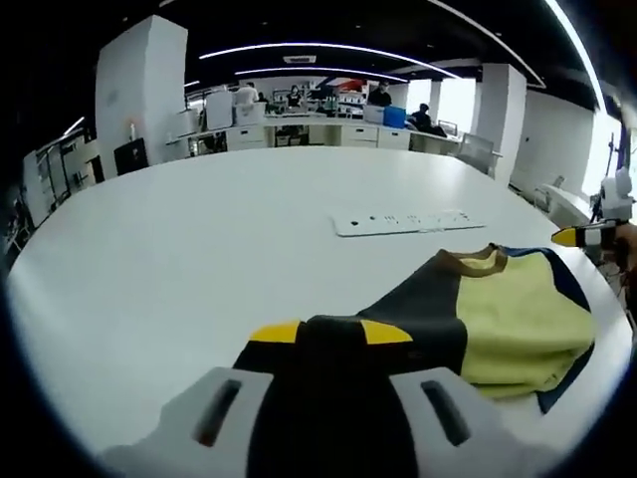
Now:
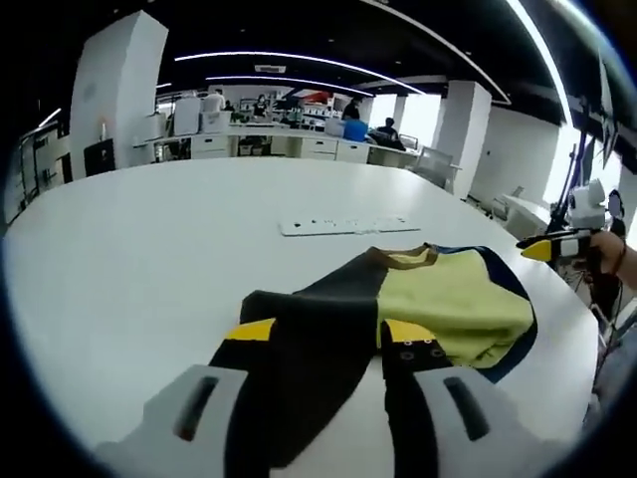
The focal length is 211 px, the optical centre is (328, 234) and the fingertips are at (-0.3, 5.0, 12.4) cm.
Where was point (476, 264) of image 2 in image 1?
[543, 269]
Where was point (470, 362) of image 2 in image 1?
[538, 387]
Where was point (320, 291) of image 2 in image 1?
[392, 309]
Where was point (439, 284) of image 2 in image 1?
[514, 295]
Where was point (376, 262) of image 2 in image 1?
[447, 268]
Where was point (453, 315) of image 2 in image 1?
[535, 338]
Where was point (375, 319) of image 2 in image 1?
[465, 345]
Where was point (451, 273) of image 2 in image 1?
[522, 281]
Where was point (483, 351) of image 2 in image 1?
[551, 374]
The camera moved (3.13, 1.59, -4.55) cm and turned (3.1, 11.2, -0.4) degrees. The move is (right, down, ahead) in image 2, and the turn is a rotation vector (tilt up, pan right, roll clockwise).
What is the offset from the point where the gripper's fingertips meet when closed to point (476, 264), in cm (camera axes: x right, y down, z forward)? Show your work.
In image 1: (543, 269)
Lens distortion: too large to triangulate
Depth by eye ≈ 25.9 cm
Right of the camera ≈ 22.5 cm
Down from the camera ≈ 4.6 cm
From the fingertips = (right, down, depth) - fingertips = (22.5, 4.6, 25.9) - (-0.3, 5.0, 12.4) = (22.8, -0.4, 13.5) cm
Between the fingers? no
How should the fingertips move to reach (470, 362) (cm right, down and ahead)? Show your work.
In image 1: (538, 387)
Lens distortion: too large to triangulate
Depth by eye ≈ 14.6 cm
Right of the camera ≈ 14.4 cm
Down from the camera ≈ 13.0 cm
From the fingertips = (right, down, depth) - fingertips = (14.4, 13.0, 14.6) - (-0.3, 5.0, 12.4) = (14.7, 8.0, 2.2) cm
Between the fingers? no
